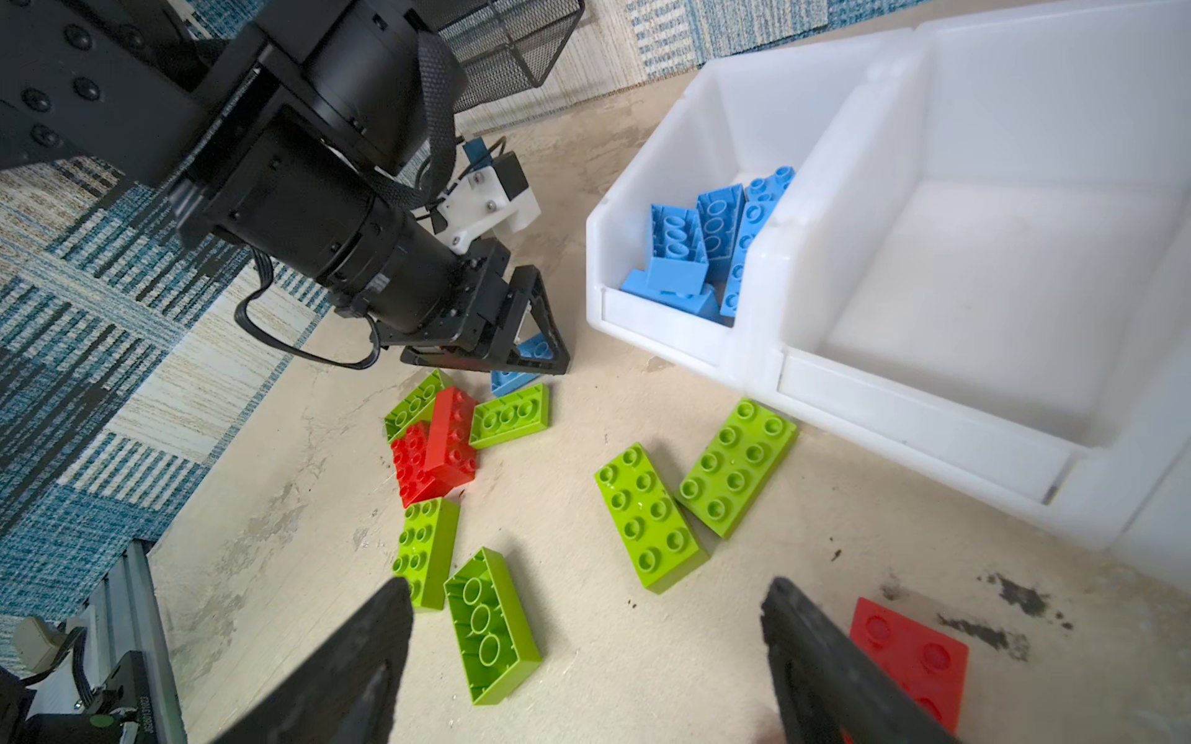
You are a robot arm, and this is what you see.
Input: If the green lego located at <667, 553> were pulled directly toward the red lego located at <448, 451>, would it move to the left or right in the image?
Output: left
Input: If this were one lens of a stereo pair, which would show the larger disparity between left and right images: the red lego located at <448, 451> or the green lego located at <667, 553>?
Output: the green lego
Input: Suppose the gripper picks items starting from the bottom of the frame and working up. Which of the blue studded rectangular brick located at <676, 272> or the green lego located at <667, 553> does it pick second?
Output: the blue studded rectangular brick
Input: Trading the positions of the red lego located at <448, 451> and the green lego located at <667, 553>, which of them, the green lego located at <667, 553> or the red lego located at <448, 451>, moves to the right?
Output: the red lego
